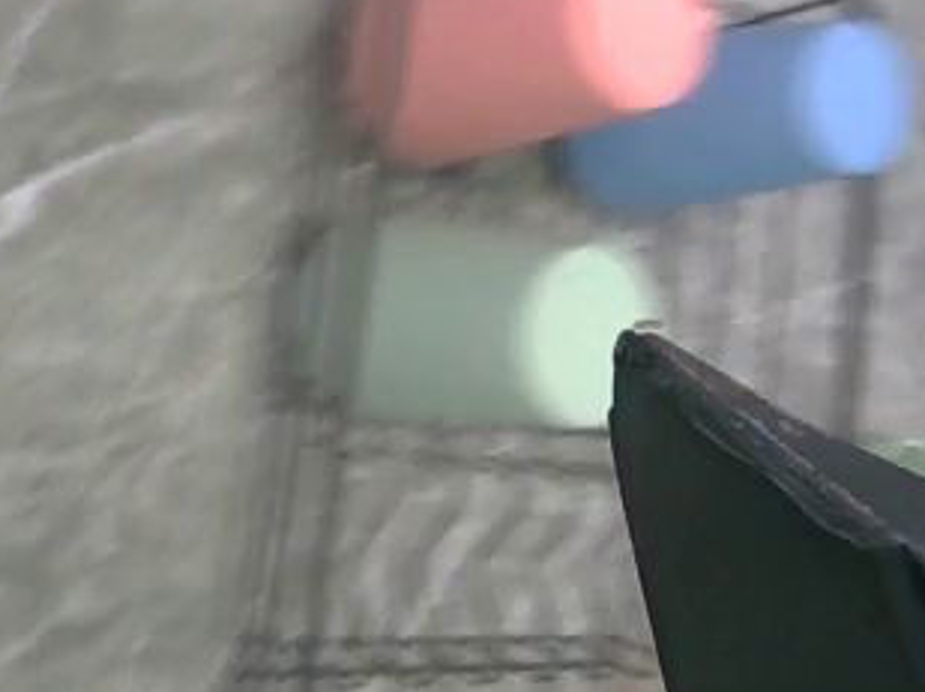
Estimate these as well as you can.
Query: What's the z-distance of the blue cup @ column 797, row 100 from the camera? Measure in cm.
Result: 44.1 cm from the camera.
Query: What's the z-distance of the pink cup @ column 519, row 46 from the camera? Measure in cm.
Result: 40.4 cm from the camera.
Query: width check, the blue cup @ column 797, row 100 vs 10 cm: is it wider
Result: No
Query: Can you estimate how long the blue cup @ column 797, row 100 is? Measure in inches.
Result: About 5.9 in.
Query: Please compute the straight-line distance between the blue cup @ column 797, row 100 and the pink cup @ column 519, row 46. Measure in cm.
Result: Straight line: 11.8 cm.
